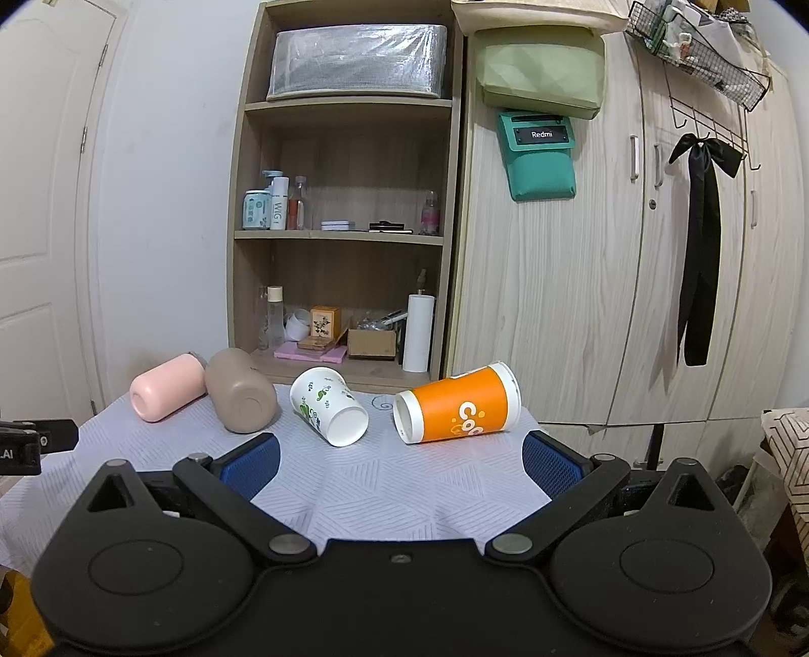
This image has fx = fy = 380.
- If a caption for this image read 'the black ribbon at (701, 270) is on the right, the cup at (476, 402) is on the left', would the caption contain an error?
- no
- In top-left-origin pixel coordinates, would checking whether the y of the black ribbon at (701, 270) is below the y of the cup at (476, 402) numerically return true?
- yes
- Suppose a toy car drives from the black ribbon at (701, 270) straight to the photo's left side. Does it have to cross the middle of the photo?
- yes
- Would a student be correct in claiming the camera is closer to the cup at (476, 402) than to the paper towel roll at (419, 307)?
- yes
- First claim: the black ribbon at (701, 270) is nearer the camera than the paper towel roll at (419, 307). Second claim: the paper towel roll at (419, 307) is nearer the camera than the black ribbon at (701, 270). Which is false, the second claim or the first claim?
- the second claim
